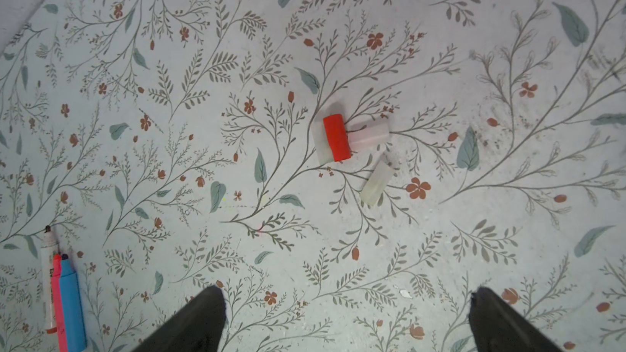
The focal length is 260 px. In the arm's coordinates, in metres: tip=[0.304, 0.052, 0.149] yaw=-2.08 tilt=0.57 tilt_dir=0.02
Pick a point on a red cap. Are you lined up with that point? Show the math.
Red cap: at (336, 142)
Spot straight below the gripper: (393, 219)
Error right in the image: about -0.047 m
Error up in the image: about 0.063 m
Image right, in the arm's axes = (cos(yaw), sin(yaw)) = (cos(-2.08), sin(-2.08)) = (-0.487, -0.873)
Image up, in the arm's axes = (-sin(yaw), cos(yaw)) = (0.873, -0.487)
Move = error right * image right + error up * image up = -0.047 * (-0.487, -0.873) + 0.063 * (0.873, -0.487) = (0.078, 0.010) m
Goal = tip + move = (0.304, 0.052) + (0.078, 0.010) = (0.382, 0.062) m
Length of the move = sqrt(0.078^2 + 0.010^2) = 0.079 m
Lined up (within 0.02 m)? 0.079 >= 0.02, so no
